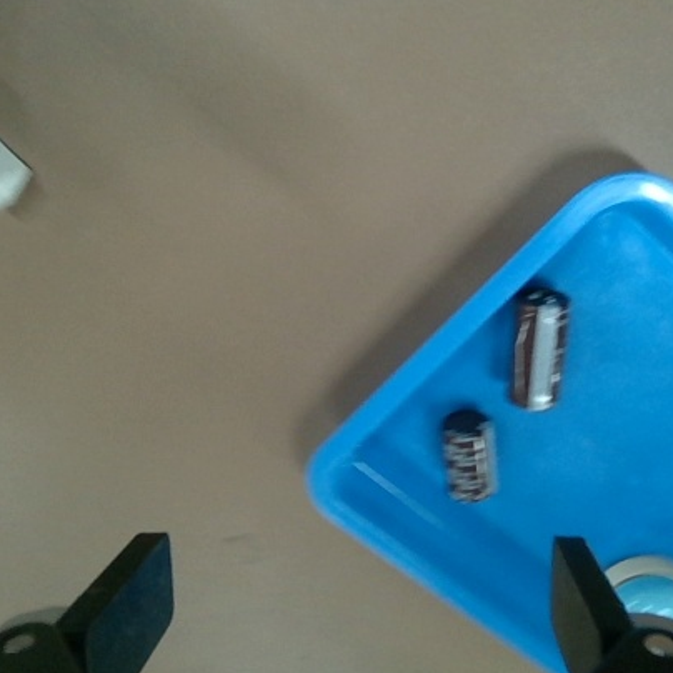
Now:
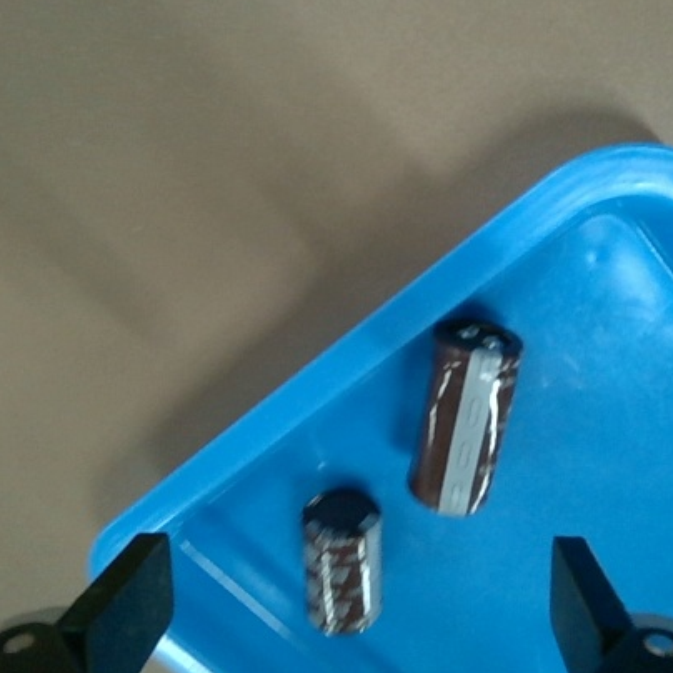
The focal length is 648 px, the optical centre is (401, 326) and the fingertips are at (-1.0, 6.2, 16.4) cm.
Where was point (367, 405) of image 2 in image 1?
[474, 353]
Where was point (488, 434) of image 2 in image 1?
[554, 356]
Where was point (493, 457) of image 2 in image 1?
[560, 370]
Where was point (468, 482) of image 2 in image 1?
[545, 388]
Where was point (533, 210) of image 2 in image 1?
[566, 219]
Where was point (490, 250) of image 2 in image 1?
[543, 246]
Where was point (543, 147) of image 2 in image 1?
[568, 178]
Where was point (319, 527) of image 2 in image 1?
[453, 431]
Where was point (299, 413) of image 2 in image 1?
[429, 368]
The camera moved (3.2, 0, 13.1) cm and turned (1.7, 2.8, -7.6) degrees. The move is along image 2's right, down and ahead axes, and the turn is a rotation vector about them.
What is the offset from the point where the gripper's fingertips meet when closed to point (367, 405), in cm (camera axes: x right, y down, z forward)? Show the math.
Same point in image 1: (474, 353)
Lens distortion: small
Without the rotation = (474, 353) rotated by (-1.7, -2.8, 7.6) degrees = (437, 379)
Parallax in x = 437 - 367 = 70 px
Pixels from centre = 437 - 401 = 36 px
Depth = (focal length · move right - pixels from centre · move ahead) / parallax = (648 · 3.2 - 36 · 13.1) / 70 = (2073.6 - 471.6) / 70 = 1602 / 70 = 22.9 cm
Right of the camera = (x - centre x) · depth / focal length = (367 - 401) · 22.9 / 648 = -1.2 cm
Down from the camera = (y - centre y) · depth / focal length = (405 - 326) · 22.9 / 648 = 2.8 cm
From the fingertips = (right, down, depth) - fingertips = (-1.2, 2.8, 22.9) - (-1.0, 6.2, 16.4) = (-0.2, -3.4, 6.5) cm
Would closing now pinch that exact spot? no
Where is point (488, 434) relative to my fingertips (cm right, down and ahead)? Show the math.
Same point in image 1: (554, 356)
Lens distortion: small
Without the rotation = (554, 356) rotated by (-1.7, -2.8, 7.6) degrees = (515, 393)
Parallax in y = 393 - 434 = -41 px
Pixels from centre = 393 - 326 = 67 px
Depth = (focal length · move down - pixels from centre · move ahead) / parallax = (648 · 0 - 67 · 13.1) / (-41) = (0 - 877.7) / (-41) = -877.7 / (-41) = 21.4 cm
Right of the camera = (x - centre x) · depth / focal length = (488 - 401) · 21.4 / 648 = 2.9 cm
Down from the camera = (y - centre y) · depth / focal length = (434 - 326) · 21.4 / 648 = 3.6 cm
From the fingertips = (right, down, depth) - fingertips = (2.9, 3.6, 21.4) - (-1.0, 6.2, 16.4) = (3.9, -2.6, 5.0) cm
Would closing now pinch that exact spot? no
